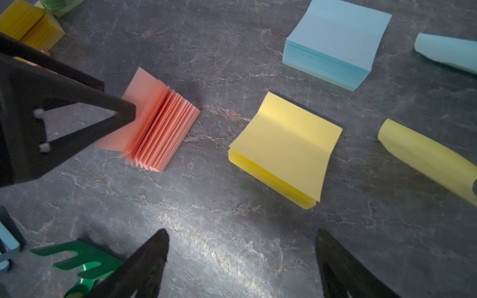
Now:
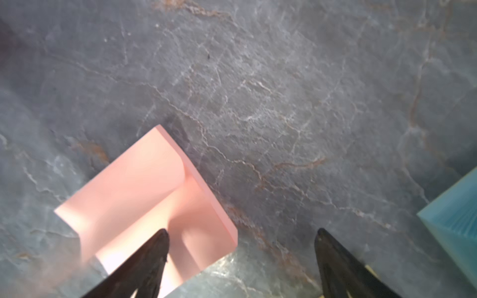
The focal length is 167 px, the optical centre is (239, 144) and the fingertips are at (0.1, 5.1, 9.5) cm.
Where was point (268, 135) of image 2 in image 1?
[202, 63]
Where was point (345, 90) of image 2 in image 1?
[229, 30]
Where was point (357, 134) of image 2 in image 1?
[241, 44]
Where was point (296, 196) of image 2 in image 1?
[224, 82]
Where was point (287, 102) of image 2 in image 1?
[205, 46]
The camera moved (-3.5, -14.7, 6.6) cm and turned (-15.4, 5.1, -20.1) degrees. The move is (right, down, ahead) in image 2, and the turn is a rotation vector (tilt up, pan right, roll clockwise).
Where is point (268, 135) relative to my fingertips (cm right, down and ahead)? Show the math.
In image 1: (202, 63)
Lens distortion: small, but non-square pixels can throw off triangulation
Depth by eye ≈ 9.8 cm
Right of the camera = (x - centre x) · depth / focal length = (268 - 239) · 9.8 / 167 = 1.7 cm
Down from the camera = (y - centre y) · depth / focal length = (135 - 144) · 9.8 / 167 = -0.5 cm
From the fingertips = (right, down, depth) - fingertips = (1.7, -0.5, 9.8) - (0.1, 5.1, 9.5) = (1.6, -5.6, 0.3) cm
Would closing now pinch that exact spot? no
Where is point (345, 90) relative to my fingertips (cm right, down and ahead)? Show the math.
In image 1: (229, 30)
Lens distortion: small, but non-square pixels can throw off triangulation
Depth by eye ≈ 9.4 cm
Right of the camera = (x - centre x) · depth / focal length = (345 - 239) · 9.4 / 167 = 6.0 cm
Down from the camera = (y - centre y) · depth / focal length = (90 - 144) · 9.4 / 167 = -3.0 cm
From the fingertips = (right, down, depth) - fingertips = (6.0, -3.0, 9.4) - (0.1, 5.1, 9.5) = (5.9, -8.1, -0.1) cm
Would closing now pinch that exact spot? no
